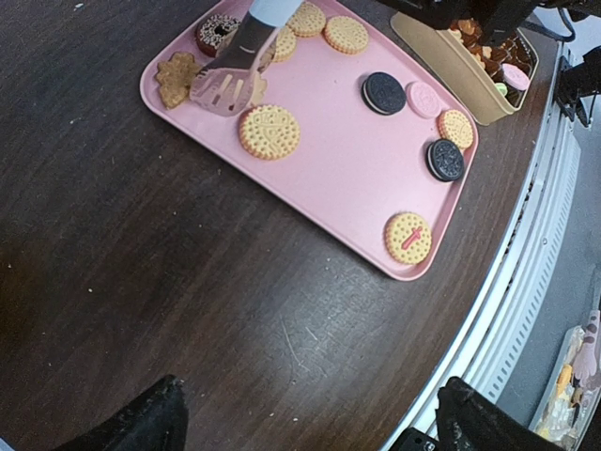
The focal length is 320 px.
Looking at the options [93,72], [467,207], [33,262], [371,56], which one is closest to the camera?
[33,262]

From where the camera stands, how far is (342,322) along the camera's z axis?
26.3 cm

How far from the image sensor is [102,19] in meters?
0.21

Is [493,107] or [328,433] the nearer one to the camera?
[328,433]

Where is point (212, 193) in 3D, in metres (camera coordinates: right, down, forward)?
(-0.075, -0.033, 0.238)

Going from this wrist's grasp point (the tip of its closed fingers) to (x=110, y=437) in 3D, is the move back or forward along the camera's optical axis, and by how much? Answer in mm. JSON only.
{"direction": "back", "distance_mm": 39}

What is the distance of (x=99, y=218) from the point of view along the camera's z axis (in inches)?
8.17

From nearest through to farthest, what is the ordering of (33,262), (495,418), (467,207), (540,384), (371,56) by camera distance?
(495,418)
(33,262)
(371,56)
(467,207)
(540,384)

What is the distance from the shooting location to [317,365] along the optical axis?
0.25m

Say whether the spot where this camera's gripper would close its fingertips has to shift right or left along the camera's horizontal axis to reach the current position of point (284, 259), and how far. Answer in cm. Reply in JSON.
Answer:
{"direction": "left", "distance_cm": 2.1}

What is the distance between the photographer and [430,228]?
11.74 inches

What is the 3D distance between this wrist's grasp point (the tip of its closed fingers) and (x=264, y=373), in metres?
0.16

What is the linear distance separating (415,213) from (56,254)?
313 millimetres

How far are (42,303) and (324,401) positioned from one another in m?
0.25

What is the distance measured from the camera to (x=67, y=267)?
19.6 cm

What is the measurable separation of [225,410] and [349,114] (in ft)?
0.92

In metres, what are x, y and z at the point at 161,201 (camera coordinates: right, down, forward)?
(-0.114, -0.026, 0.225)

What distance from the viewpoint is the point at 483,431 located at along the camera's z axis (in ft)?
0.20

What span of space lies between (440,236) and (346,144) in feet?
0.42

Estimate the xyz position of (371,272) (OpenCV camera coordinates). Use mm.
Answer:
(55, 32, 276)

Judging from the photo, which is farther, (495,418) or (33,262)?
(33,262)

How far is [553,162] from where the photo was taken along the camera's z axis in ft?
1.32

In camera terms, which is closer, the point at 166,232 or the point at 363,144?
the point at 166,232

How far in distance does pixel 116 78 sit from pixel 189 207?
5.40 inches

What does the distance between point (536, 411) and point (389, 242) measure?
386mm

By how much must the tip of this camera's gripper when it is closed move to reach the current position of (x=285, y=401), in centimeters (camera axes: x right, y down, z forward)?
(-2.0, 8.7, 14.8)

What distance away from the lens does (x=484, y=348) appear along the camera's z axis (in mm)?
315
